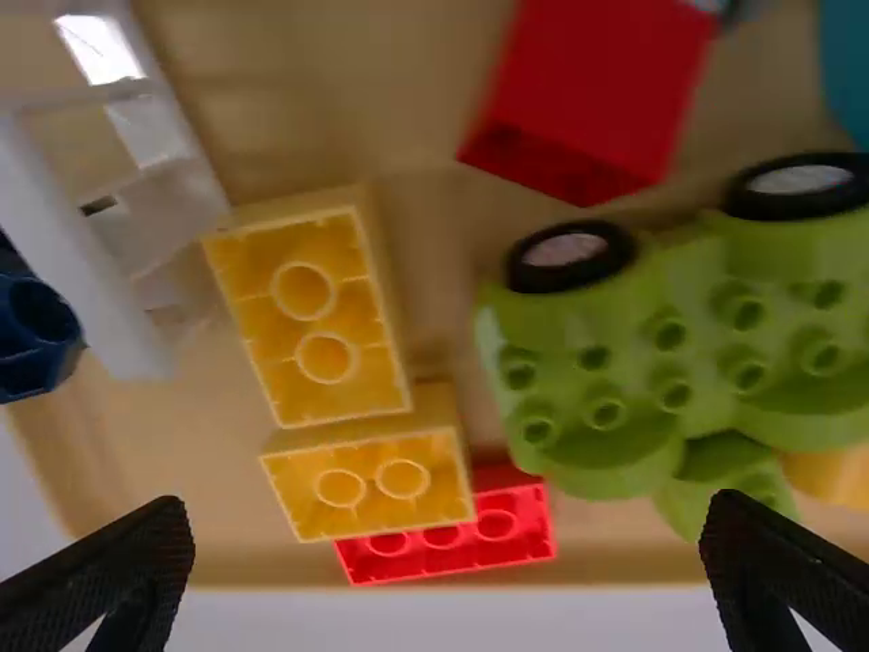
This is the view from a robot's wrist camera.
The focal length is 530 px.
In image coordinates where y increases downward, which object has the bigger y value: the hollow rectangular yellow plastic block @ column 384, row 474 or the round black wheel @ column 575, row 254? Answer: the hollow rectangular yellow plastic block
If the robot visits the hollow rectangular yellow plastic block @ column 384, row 474 first and then the round black wheel, which way does it travel between them, right or left? Answer: right
If the gripper were lined up over the hollow rectangular yellow plastic block @ column 384, row 474 but meant to reach the round black wheel, which way should it shift in the image, left or right? Answer: right
